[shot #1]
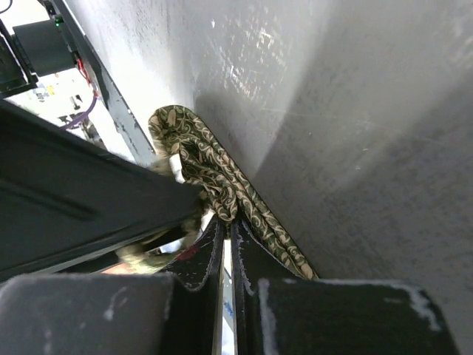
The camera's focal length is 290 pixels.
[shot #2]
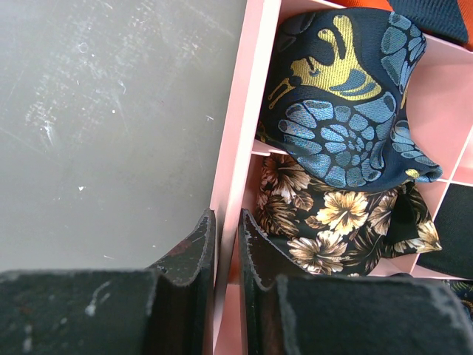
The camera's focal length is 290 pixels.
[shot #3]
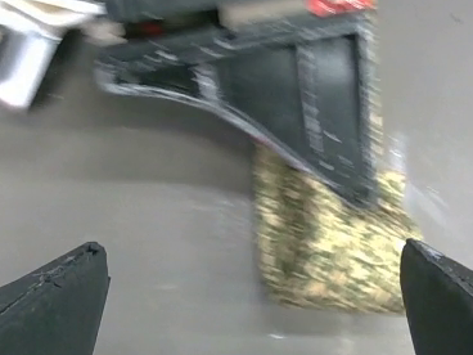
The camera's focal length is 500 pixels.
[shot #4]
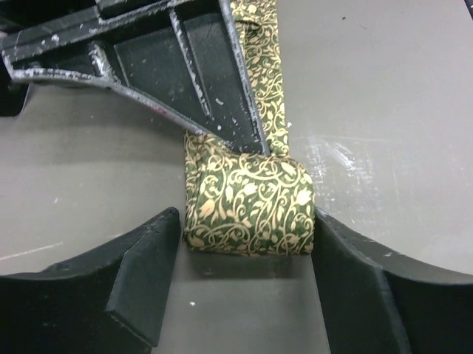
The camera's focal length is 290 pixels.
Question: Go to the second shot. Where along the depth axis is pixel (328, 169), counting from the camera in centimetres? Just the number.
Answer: 15.2

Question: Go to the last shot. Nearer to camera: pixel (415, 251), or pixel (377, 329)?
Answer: pixel (377, 329)

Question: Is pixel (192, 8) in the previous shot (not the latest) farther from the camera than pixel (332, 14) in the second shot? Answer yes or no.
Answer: Yes.

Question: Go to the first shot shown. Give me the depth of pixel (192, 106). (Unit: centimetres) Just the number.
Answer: 14.5

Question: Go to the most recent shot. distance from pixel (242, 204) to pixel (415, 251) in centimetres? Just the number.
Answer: 9.6

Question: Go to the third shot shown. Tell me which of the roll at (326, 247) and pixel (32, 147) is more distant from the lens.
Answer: pixel (32, 147)

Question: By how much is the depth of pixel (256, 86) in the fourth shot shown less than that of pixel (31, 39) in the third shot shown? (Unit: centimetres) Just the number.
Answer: 2.7

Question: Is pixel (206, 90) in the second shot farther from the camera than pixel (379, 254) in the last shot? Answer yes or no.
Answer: Yes.

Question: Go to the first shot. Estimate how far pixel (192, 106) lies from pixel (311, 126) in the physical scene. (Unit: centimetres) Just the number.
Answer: 8.3

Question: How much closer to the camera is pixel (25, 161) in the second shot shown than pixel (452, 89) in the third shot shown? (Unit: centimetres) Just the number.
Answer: 8.2

